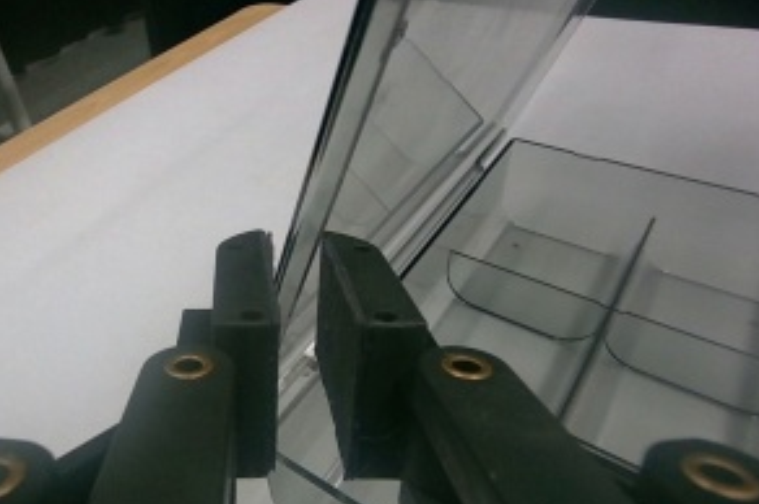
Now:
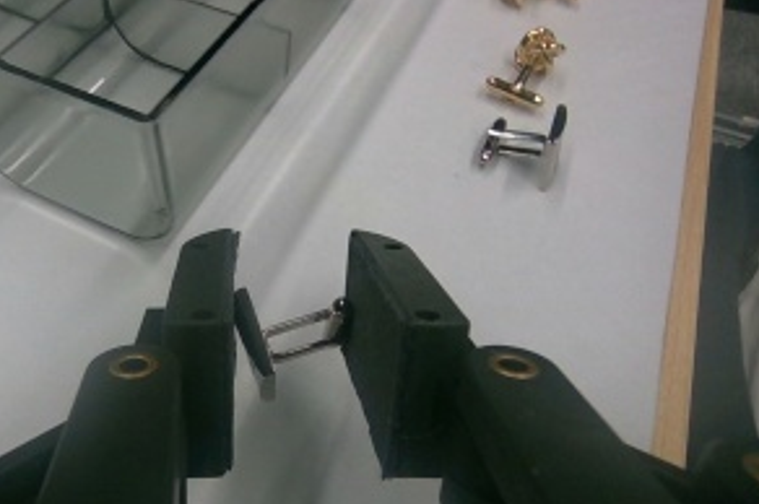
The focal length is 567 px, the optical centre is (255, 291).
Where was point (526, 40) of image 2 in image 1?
out of view
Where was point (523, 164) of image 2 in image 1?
out of view
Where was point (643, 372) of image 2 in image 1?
out of view
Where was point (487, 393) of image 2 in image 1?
on the gripper
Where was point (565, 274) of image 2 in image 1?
out of view
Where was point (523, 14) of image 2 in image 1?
out of view
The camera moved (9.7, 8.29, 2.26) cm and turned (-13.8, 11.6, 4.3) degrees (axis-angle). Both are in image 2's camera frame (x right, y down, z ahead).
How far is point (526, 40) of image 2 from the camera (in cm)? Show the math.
Match in image 1: out of view, so can't triangulate
Estimated depth ≈ 17.1 cm
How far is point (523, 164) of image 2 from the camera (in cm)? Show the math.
Match in image 1: out of view, so can't triangulate
Estimated depth ≈ 15.8 cm
